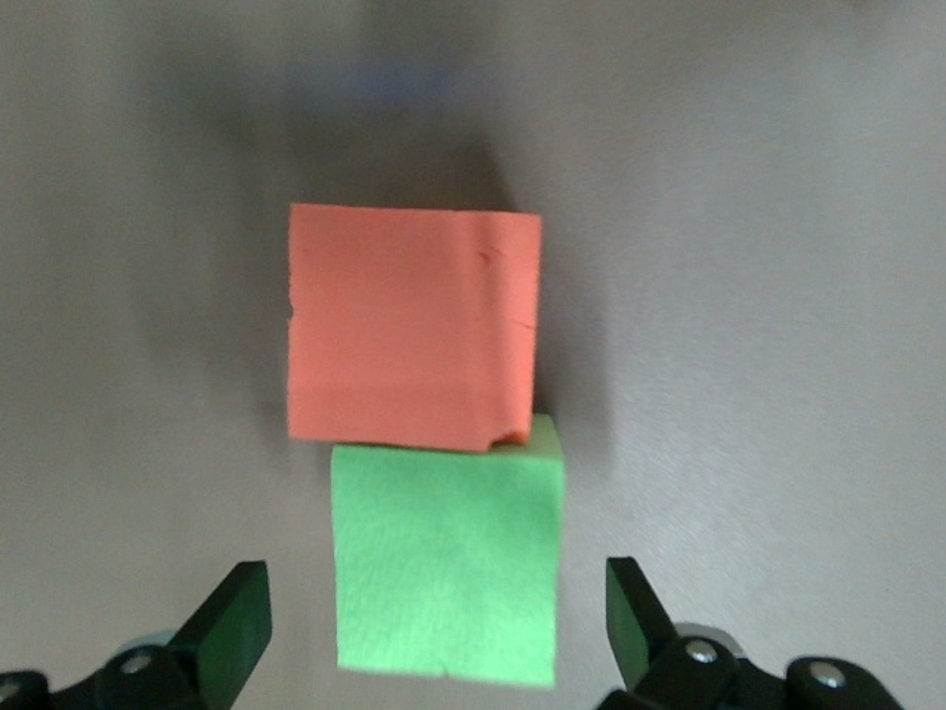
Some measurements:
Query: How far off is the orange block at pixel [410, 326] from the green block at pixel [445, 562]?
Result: Approx. 6.2 centimeters.
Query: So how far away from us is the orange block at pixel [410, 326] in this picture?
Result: Approx. 14.0 centimeters.
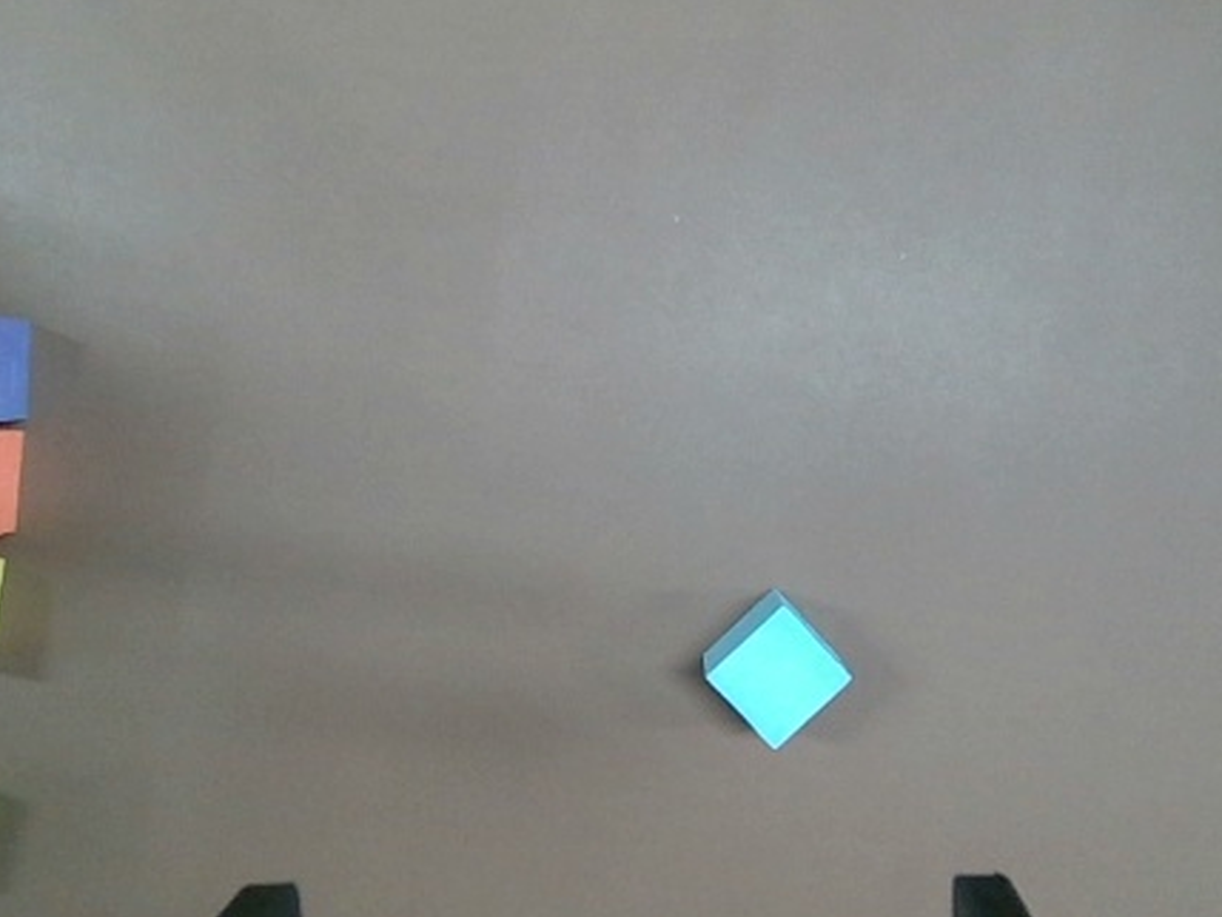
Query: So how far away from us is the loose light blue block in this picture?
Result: Approx. 62.0 centimeters.
